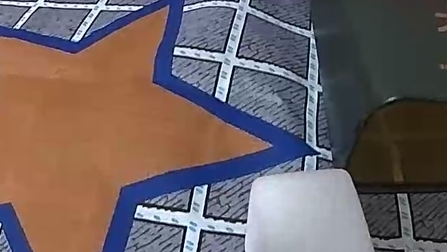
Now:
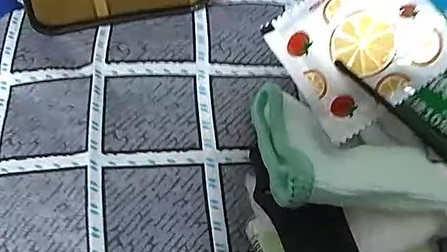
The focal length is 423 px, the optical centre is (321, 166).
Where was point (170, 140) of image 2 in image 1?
out of view
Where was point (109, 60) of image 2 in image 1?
[417, 237]
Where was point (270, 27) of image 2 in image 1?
out of view
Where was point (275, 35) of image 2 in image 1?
out of view
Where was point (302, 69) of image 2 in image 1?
out of view
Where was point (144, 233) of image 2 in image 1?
out of view
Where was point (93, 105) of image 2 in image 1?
out of view
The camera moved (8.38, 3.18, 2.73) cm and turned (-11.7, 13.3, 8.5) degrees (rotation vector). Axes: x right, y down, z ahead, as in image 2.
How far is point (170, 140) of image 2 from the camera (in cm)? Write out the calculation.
In image 1: out of view, so can't triangulate
Depth ≈ 14.7 cm
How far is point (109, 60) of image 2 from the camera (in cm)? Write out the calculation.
In image 1: (417, 237)
Lens distortion: too large to triangulate
Depth ≈ 14.9 cm
